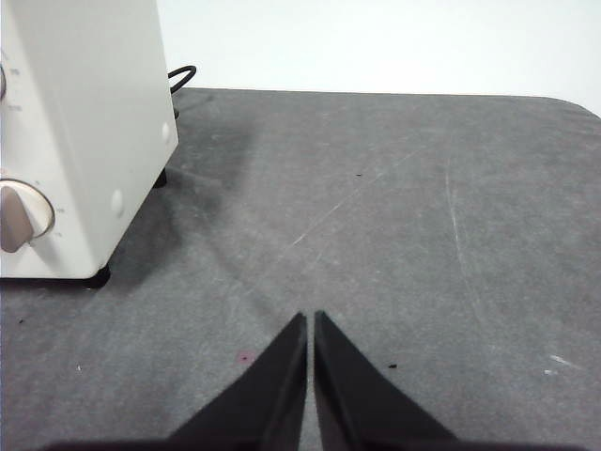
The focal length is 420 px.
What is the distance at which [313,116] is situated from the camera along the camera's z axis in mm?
593

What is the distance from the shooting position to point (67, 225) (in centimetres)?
24.2

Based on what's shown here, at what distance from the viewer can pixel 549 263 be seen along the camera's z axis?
336 millimetres

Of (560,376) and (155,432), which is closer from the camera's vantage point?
(155,432)

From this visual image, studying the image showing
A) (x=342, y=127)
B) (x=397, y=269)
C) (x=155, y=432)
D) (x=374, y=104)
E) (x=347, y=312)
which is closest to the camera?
(x=155, y=432)

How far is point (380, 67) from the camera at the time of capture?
0.66 meters

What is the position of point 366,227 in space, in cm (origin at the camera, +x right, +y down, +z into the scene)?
(5.1, 0.3, 36.9)

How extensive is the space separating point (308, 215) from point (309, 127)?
0.21m

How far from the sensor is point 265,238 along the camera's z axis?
0.35m

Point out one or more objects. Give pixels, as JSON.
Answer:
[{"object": "black cable", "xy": [185, 79]}]

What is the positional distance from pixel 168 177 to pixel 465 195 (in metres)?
0.30

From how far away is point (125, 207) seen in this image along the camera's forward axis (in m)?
0.30

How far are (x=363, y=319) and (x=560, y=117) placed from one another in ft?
1.72

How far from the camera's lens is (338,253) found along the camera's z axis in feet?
1.11

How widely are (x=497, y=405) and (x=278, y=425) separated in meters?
0.20

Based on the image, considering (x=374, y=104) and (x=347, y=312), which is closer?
(x=347, y=312)

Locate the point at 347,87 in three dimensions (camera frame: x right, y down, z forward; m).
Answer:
(0.064, -0.219, 0.681)

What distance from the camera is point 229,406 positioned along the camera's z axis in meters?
0.07
